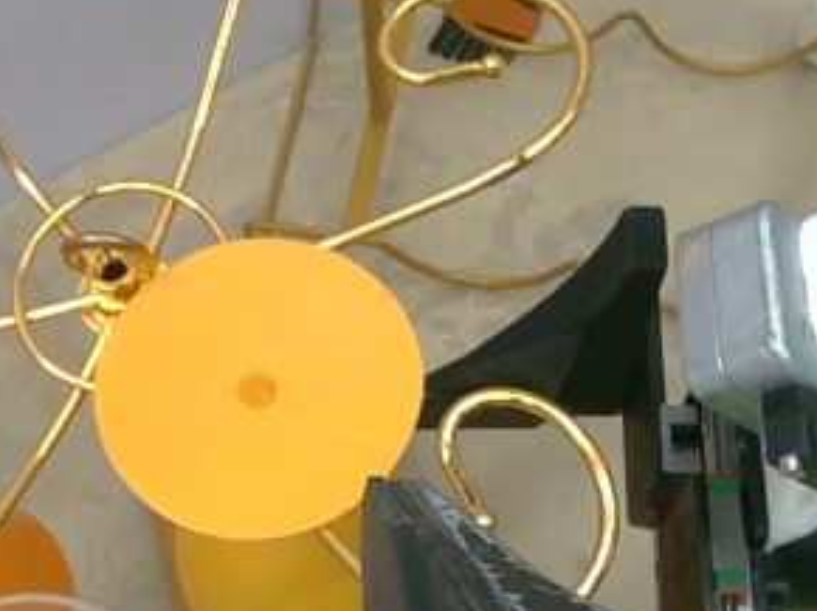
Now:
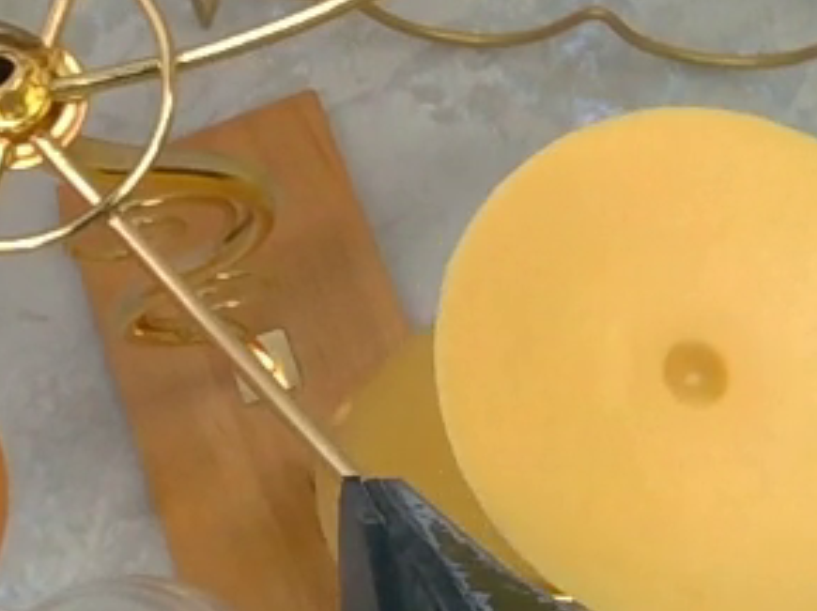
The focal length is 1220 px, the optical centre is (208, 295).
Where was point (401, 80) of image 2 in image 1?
[420, 312]
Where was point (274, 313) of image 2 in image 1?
hidden
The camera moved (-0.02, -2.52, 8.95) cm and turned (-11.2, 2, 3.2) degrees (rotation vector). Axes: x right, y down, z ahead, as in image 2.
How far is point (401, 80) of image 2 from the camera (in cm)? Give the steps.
Same point in image 1: (420, 312)
Lens distortion: small
Corrected for the turn = (420, 312) rotated by (11.2, -2, -3.2) degrees = (373, 61)
Disparity in x = 373 - 401 = -28 px
Pixels from centre = 373 - 208 = 165 px
Depth = (focal length · move right - pixels from centre · move ahead) / disparity = (1220 · (-0.02) - 165 · 8.95) / (-28) = (-24.4 - 1476.75) / (-28) = -1501.15 / (-28) = 53.6 cm
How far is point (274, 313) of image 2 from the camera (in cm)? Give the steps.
Same point in image 1: hidden, so can't triangulate
Estimated depth ≈ 50.2 cm
